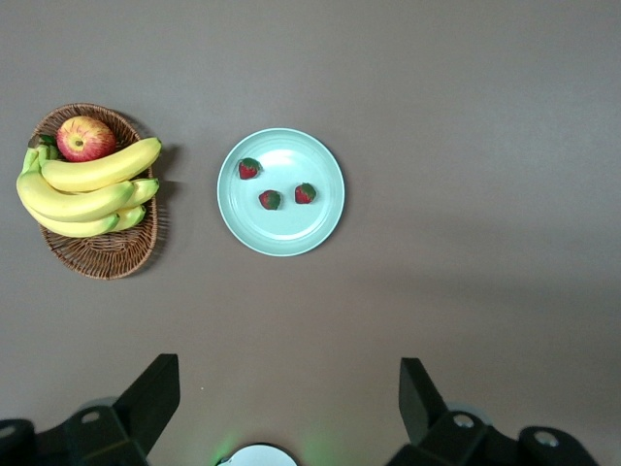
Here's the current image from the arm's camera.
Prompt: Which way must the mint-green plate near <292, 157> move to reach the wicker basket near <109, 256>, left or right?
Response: left

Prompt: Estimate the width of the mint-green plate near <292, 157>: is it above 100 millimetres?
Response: Yep.

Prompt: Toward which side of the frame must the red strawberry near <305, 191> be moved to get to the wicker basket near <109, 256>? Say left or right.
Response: left

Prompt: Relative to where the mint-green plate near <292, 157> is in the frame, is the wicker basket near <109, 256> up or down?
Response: down

